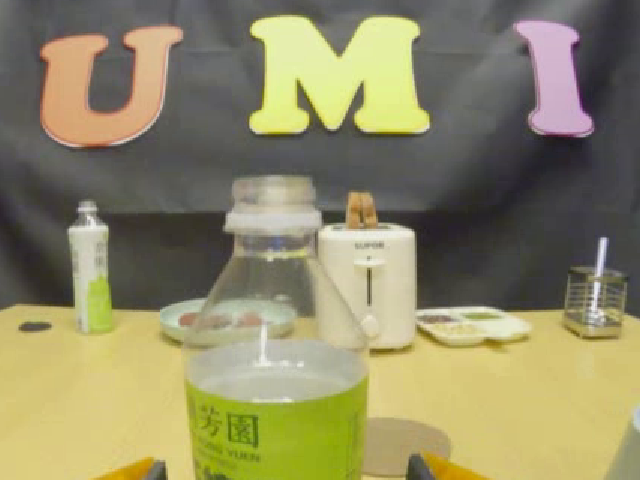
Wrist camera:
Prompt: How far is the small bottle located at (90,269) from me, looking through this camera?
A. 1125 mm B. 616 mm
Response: B.

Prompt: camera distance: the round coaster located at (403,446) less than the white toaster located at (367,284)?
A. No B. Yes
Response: B.

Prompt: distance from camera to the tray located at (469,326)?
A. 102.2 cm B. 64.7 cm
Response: B.

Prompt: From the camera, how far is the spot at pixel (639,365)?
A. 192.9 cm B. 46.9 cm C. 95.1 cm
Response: B.

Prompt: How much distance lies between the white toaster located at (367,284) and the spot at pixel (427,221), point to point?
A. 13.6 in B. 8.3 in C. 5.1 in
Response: A.

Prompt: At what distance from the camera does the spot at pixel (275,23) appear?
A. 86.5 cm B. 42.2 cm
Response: A.

